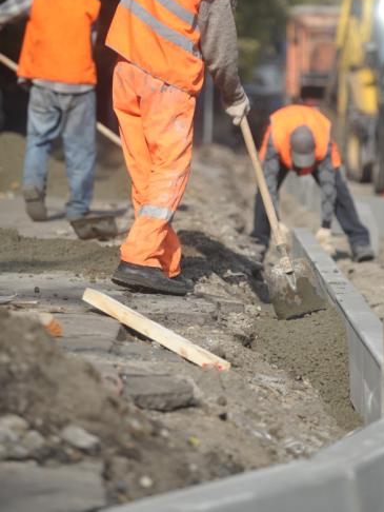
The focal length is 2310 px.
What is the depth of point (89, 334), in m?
10.159
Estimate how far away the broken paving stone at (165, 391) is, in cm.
850.0
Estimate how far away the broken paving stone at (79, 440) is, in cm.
713.5
